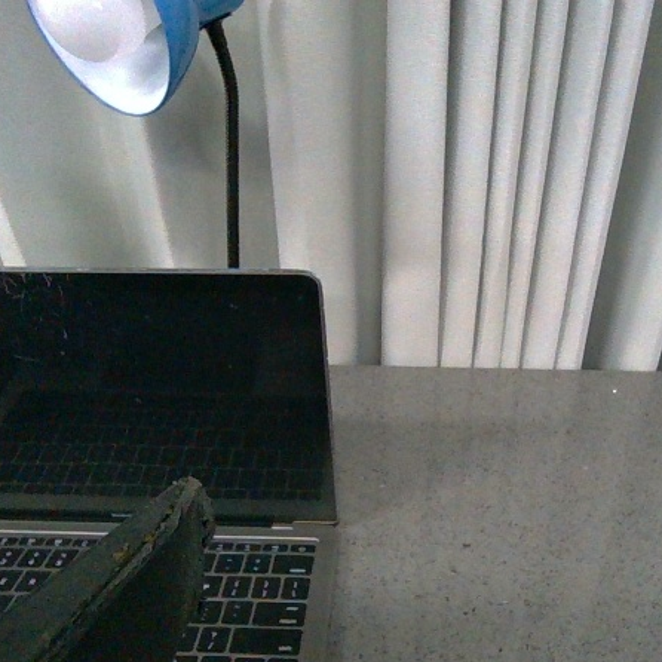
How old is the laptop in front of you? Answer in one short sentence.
I can't tell its age from the photo.
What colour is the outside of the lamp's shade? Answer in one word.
Blue
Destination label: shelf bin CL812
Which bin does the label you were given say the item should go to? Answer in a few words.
Shelf bin CL812
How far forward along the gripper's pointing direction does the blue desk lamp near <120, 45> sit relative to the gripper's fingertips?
31.7cm forward.
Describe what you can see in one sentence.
An open laptop with a dark screen sits on a speckled grey surface, with a lamp behind it, pale curtains in the background and a dark gripper finger at the lower left.
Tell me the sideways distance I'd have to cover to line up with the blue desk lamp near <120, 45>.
16.7cm to the left or so.
